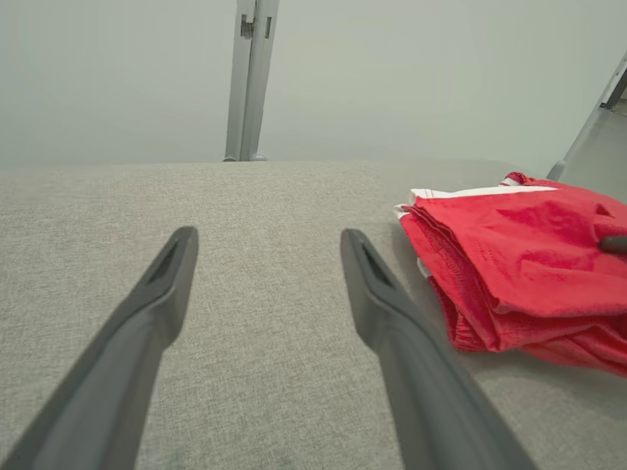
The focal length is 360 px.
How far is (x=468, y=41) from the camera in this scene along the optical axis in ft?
2.647

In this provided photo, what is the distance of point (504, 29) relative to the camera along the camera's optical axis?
0.828m

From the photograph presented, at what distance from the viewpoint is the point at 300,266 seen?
268 mm

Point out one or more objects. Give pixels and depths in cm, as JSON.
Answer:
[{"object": "garment", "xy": [545, 276], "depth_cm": 24.1}]

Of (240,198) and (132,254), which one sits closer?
(132,254)

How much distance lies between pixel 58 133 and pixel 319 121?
0.508 m

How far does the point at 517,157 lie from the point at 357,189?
902 millimetres

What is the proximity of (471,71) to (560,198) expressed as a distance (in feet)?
2.153

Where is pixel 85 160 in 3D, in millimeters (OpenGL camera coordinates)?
(-417, 138, -590)

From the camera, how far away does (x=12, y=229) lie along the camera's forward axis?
228 mm

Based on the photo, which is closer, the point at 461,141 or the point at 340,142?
the point at 340,142

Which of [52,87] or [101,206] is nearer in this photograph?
[101,206]

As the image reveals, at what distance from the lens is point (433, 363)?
7.4cm

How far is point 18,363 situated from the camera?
15.8 centimetres

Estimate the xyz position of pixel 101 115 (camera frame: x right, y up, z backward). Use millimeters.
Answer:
(-369, 210, -561)

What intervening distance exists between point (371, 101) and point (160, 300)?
0.798 meters

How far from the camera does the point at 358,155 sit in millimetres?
866

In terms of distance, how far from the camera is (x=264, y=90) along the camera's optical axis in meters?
0.676
